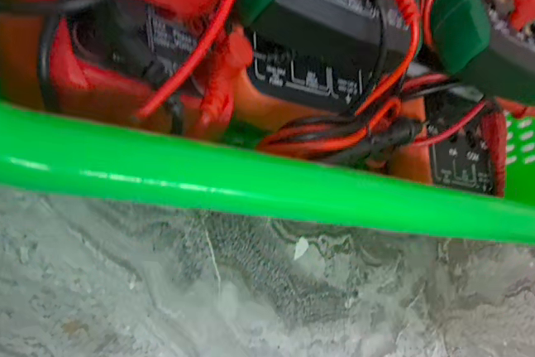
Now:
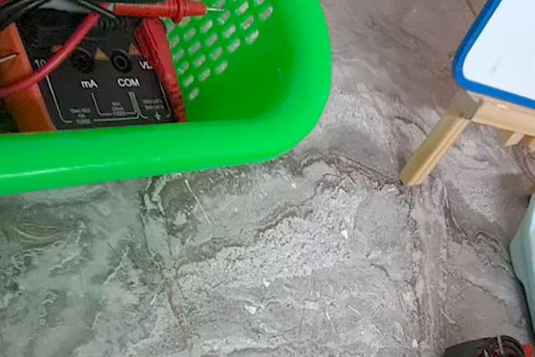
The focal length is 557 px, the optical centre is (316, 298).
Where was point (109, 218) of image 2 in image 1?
[415, 256]
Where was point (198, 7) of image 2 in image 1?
out of view
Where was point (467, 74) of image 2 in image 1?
out of view
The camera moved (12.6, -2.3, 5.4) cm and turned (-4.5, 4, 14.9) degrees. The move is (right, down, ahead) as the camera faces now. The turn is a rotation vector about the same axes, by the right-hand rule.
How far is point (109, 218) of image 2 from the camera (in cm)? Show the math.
Match in image 1: (415, 256)
Lens distortion: small
Corrected for the turn = (415, 256) rotated by (4.5, -4, -14.9) degrees = (357, 194)
Shift in x = 357 - 109 = 248 px
Pixels from centre = 357 - 316 = 41 px
Depth = (focal length * move right - pixels from centre * move ahead) / shift = (557 * 12.6 - 41 * 5.4) / 248 = (7018.2 - 221.4) / 248 = 6796.8 / 248 = 27.4 cm
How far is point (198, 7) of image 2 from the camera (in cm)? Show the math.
Match in image 1: out of view, so can't triangulate
Estimated depth ≈ 26.0 cm
